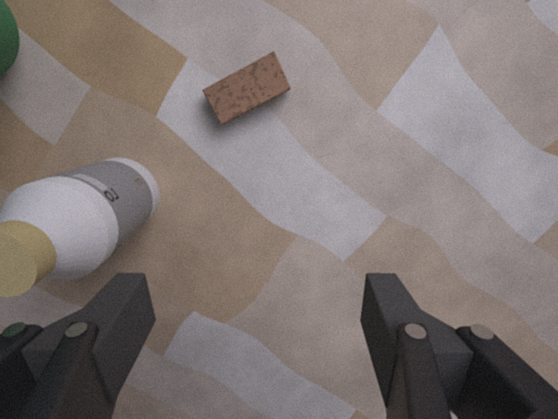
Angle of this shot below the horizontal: 73°
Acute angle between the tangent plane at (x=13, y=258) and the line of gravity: 90°
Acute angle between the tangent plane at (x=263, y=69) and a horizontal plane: 0°
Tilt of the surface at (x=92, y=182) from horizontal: 90°
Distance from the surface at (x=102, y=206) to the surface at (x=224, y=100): 97 mm
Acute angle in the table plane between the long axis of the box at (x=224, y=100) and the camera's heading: 69°
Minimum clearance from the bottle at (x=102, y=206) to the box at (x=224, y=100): 67 mm
